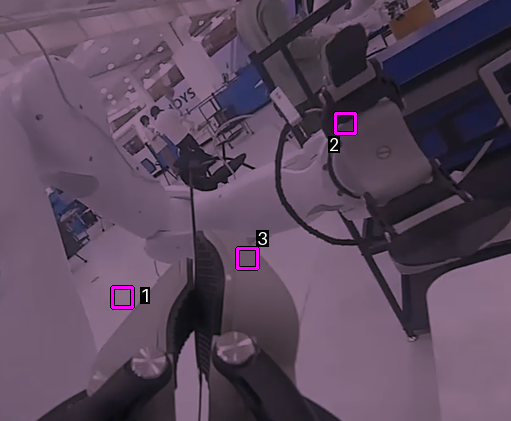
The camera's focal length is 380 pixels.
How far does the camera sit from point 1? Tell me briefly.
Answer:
Roughly 308 centimeters from the viewpoint.
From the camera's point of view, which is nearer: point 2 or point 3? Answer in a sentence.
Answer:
I'd say point 3.
